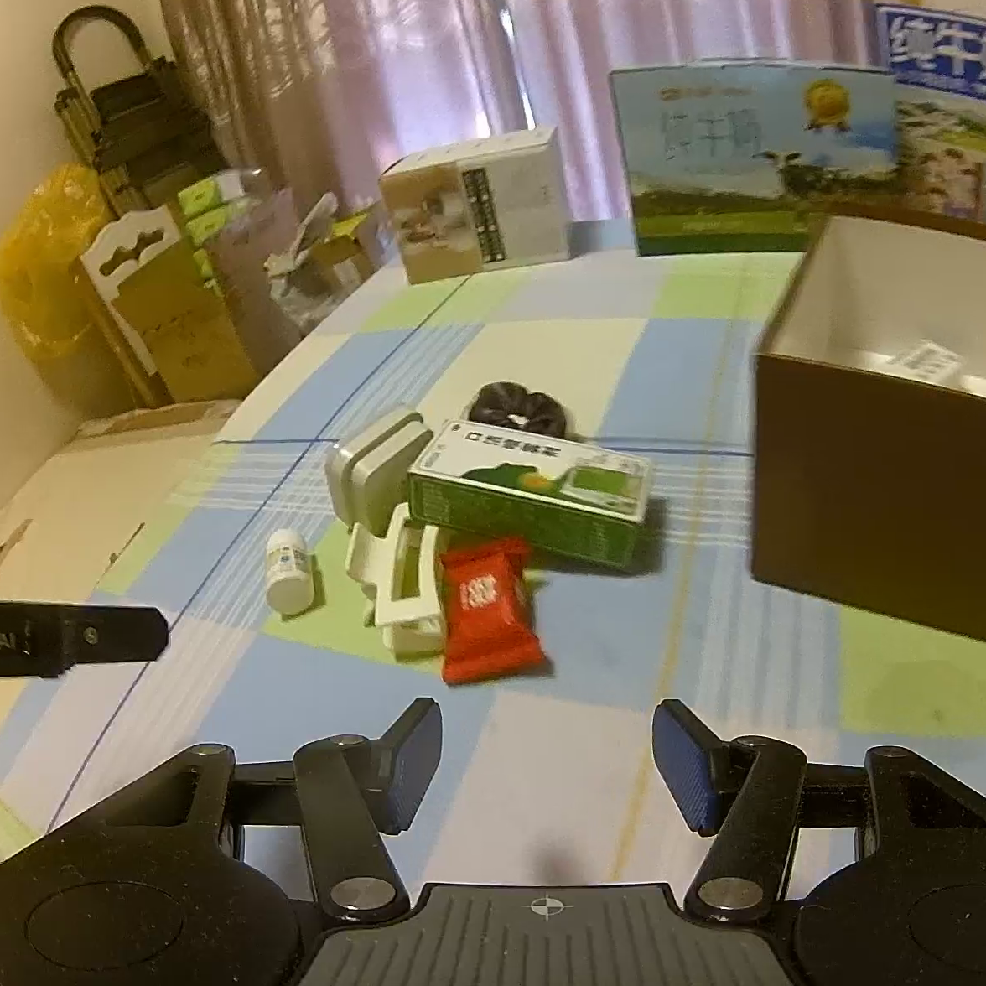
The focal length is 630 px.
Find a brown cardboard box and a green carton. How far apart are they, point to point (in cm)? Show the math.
Brown cardboard box: at (181, 320), depth ≈ 106.8 cm
Green carton: at (573, 499), depth ≈ 29.0 cm
Difference across the image ≈ 89.5 cm
Depth difference = 106.8 - 29.0 = 77.8 cm
Distance = √(difference across the image² + depth difference²) = √(89.5² + 77.8²) = 118.6 cm
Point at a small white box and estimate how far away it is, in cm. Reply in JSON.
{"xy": [485, 204], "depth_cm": 56.6}
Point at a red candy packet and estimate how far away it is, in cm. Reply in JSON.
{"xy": [489, 639], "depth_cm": 27.1}
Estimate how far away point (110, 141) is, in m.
1.13
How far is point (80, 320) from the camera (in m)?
1.13
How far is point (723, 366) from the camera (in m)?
0.42
